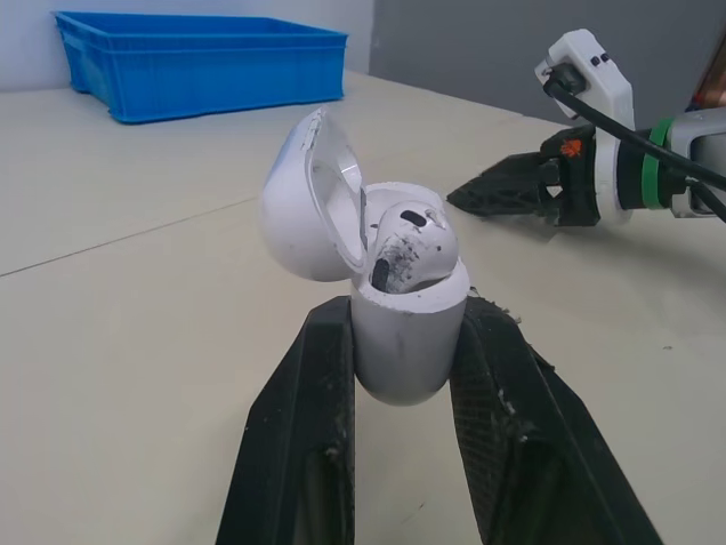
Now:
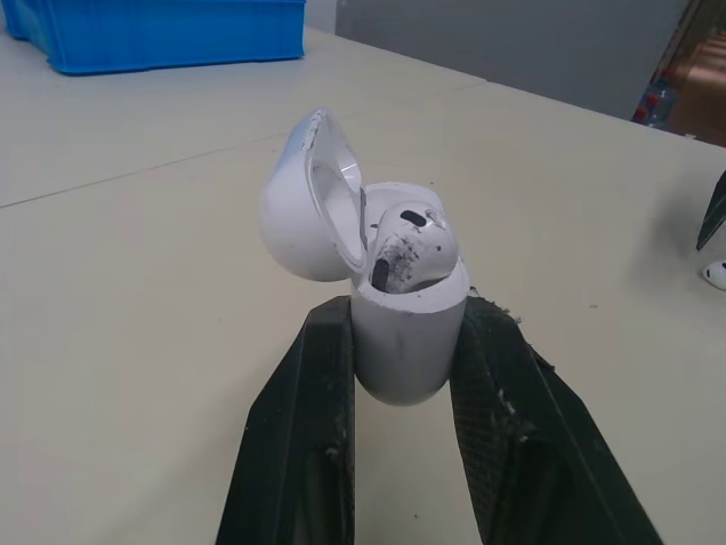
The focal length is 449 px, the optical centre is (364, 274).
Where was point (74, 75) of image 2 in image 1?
[133, 124]
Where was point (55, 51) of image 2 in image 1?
[116, 102]
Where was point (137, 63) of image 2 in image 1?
[189, 110]
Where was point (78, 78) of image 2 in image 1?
[135, 125]
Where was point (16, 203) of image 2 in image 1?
[84, 246]
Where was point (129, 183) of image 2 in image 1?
[185, 224]
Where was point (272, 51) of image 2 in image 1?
[313, 94]
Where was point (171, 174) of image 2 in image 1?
[224, 215]
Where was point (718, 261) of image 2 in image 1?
out of view
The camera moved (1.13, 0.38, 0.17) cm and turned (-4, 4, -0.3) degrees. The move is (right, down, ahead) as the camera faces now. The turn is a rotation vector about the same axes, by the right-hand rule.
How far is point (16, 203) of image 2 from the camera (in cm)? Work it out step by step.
In image 1: (84, 246)
Lens distortion: too large to triangulate
Depth ≈ 25.2 cm
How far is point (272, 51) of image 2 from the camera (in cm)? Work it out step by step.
In image 1: (313, 94)
Lens distortion: small
Corrected for the turn = (313, 94) rotated by (4, -4, 0.3) degrees = (280, 54)
Shift in x = 280 - 272 = 8 px, too small to triangulate
Depth ≈ 58.6 cm
